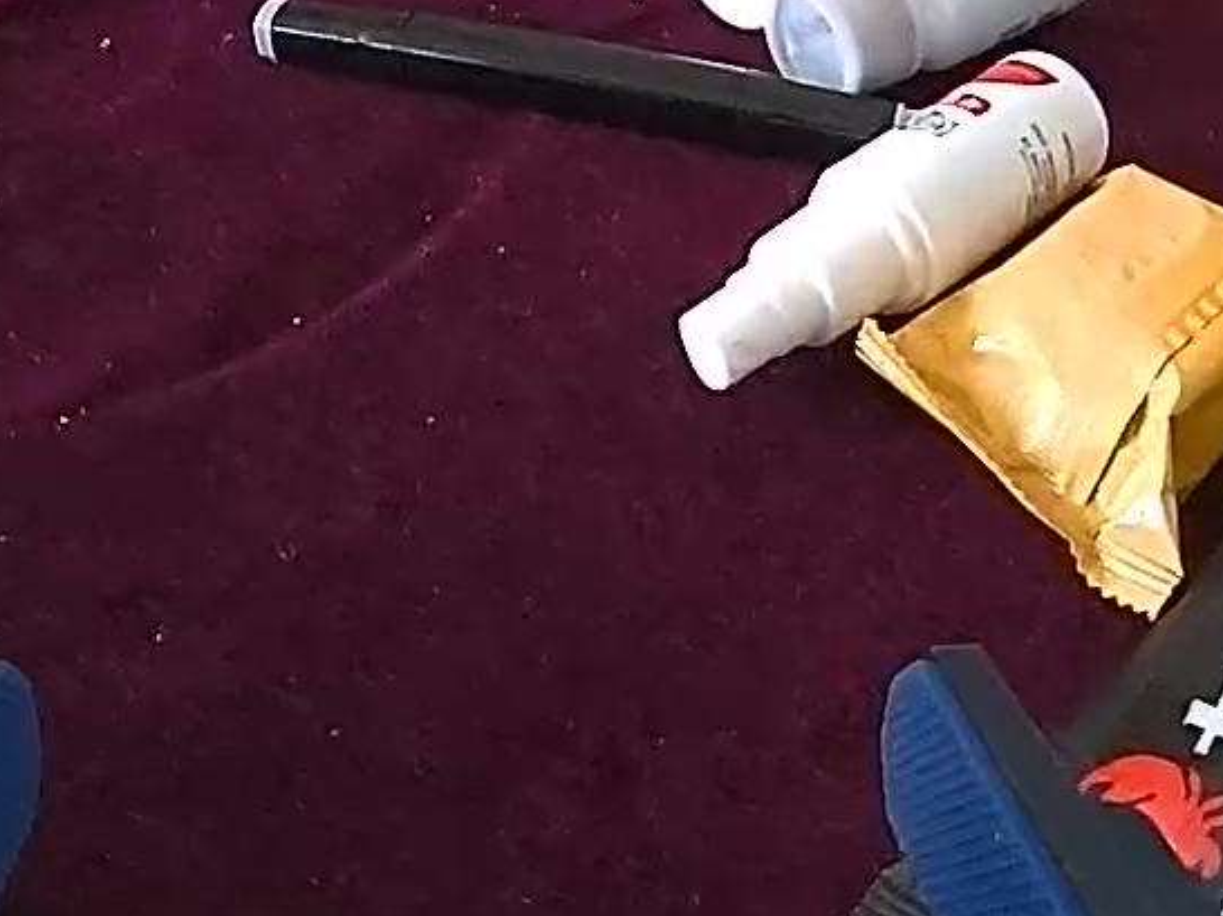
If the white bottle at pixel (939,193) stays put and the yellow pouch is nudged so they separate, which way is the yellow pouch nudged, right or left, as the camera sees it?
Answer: right
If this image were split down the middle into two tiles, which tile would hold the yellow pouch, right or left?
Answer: right
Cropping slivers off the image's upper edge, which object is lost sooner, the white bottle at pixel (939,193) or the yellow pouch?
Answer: the white bottle
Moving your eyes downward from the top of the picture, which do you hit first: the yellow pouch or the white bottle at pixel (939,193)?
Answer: the white bottle
